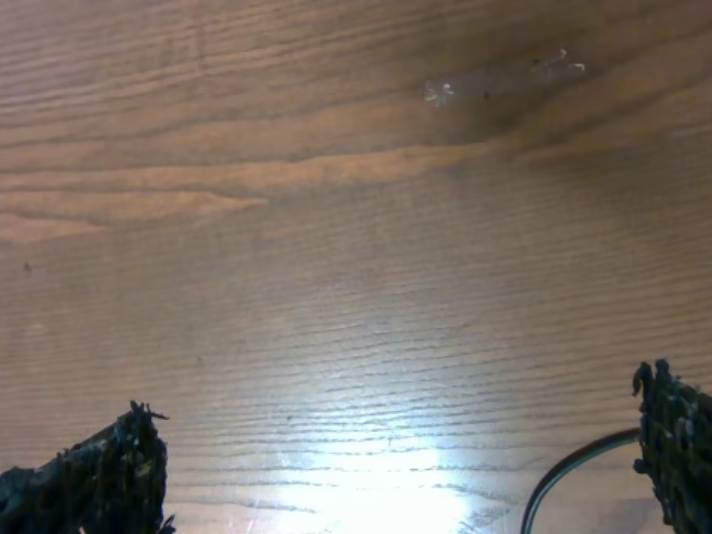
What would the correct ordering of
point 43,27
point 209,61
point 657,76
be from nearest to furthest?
point 657,76 < point 209,61 < point 43,27

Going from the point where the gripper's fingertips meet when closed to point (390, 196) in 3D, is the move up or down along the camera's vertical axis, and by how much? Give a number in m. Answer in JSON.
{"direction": "up", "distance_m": 0.073}

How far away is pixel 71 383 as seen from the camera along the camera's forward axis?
0.995 ft

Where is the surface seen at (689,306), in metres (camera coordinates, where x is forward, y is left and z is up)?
(0.232, -0.168, -0.020)

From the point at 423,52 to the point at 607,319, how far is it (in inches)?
6.76

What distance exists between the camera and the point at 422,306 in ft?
0.851

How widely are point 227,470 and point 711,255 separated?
0.938 feet

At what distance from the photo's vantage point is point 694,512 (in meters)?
0.068

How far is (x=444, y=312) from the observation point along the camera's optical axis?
0.843ft

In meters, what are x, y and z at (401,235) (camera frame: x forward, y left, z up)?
(0.261, -0.025, 0.017)

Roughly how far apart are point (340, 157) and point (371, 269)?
64 millimetres

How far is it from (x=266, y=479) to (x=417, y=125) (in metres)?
0.216

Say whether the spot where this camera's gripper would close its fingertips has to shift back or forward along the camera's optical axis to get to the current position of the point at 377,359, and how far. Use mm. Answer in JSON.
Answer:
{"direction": "forward", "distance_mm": 170}

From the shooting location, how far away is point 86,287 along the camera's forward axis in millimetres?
300

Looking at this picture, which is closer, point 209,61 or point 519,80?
point 519,80

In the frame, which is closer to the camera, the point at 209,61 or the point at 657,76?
the point at 657,76

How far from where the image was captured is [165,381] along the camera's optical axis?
11.43 inches

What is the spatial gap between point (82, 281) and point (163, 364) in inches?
2.86

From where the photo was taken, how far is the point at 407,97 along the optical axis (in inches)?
10.22

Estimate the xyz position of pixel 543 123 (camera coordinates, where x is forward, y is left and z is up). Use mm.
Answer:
(245, -98, 75)

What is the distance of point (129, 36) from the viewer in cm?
29.3

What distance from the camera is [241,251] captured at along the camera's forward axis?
0.280m

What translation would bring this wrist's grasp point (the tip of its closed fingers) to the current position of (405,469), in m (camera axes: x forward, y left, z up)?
(0.167, -0.022, -0.076)

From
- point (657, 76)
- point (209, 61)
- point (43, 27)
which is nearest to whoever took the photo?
point (657, 76)

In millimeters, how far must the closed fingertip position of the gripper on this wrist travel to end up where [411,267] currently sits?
171

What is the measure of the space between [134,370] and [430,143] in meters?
0.218
